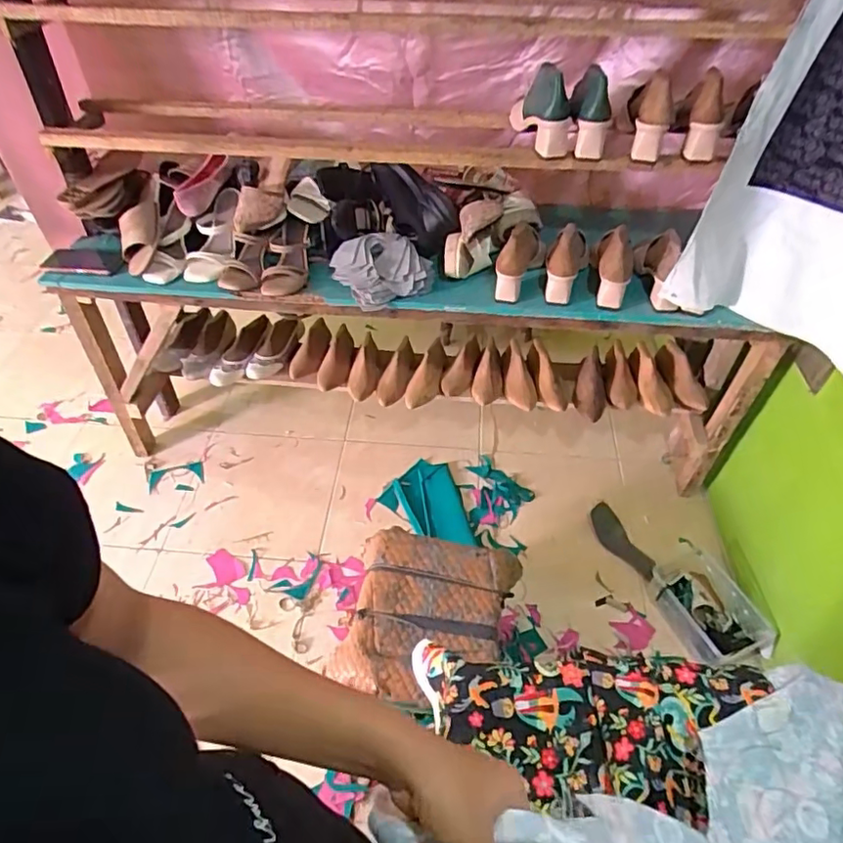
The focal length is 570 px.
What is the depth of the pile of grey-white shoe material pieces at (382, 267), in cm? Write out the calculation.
Endpoints: (332, 278), (415, 247)
True span ≈ 17.9 cm
Span in pixels = √((415 − 332)² + (278 − 247)²) = 89 px
Depth = focal length × true span ÷ span in pixels = 570 × 17.9 ÷ 89 = 114.6 cm
